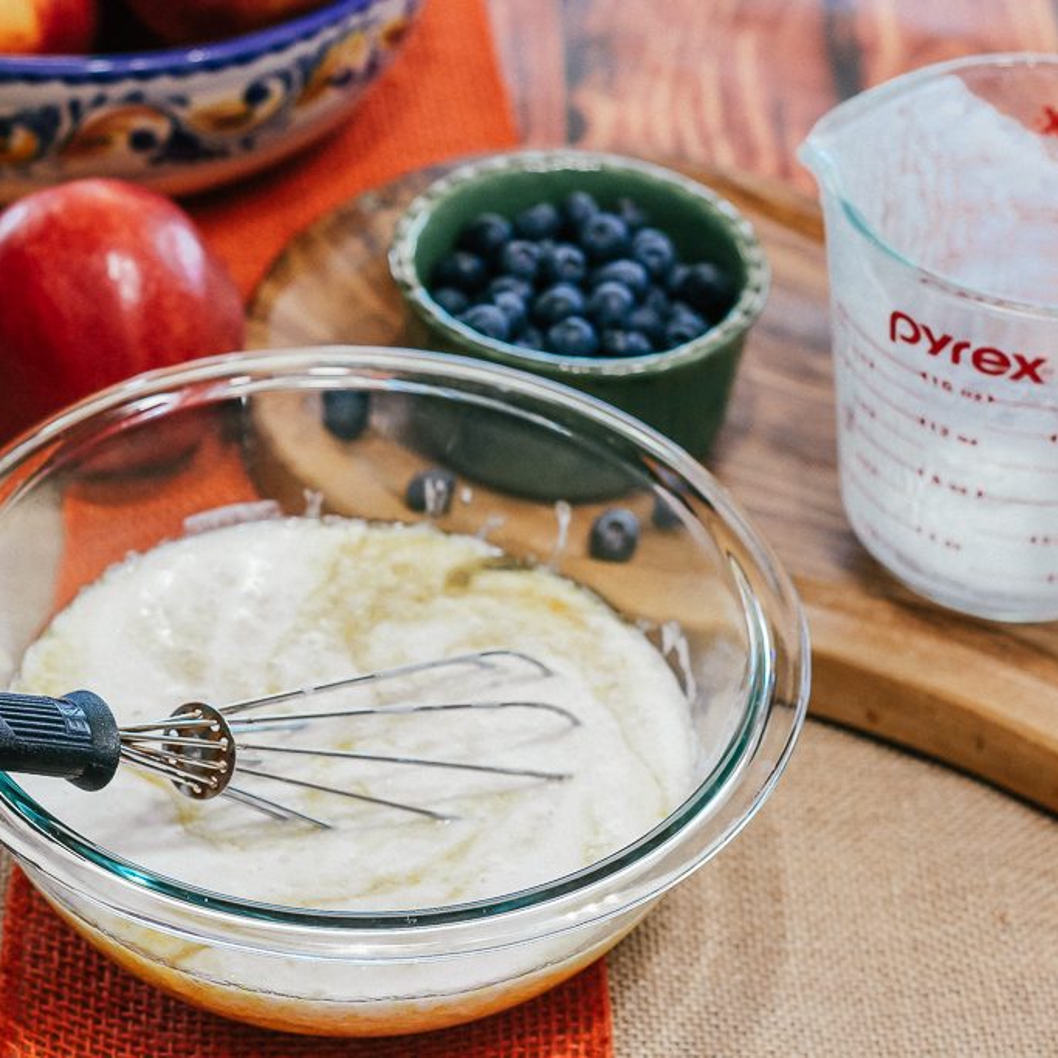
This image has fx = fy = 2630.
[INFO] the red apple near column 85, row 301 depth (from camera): 77.8 centimetres
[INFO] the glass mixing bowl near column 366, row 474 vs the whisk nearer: the whisk
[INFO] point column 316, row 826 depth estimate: 62.7 centimetres
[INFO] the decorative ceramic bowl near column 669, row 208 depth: 82.8 centimetres
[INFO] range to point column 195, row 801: 63.2 centimetres
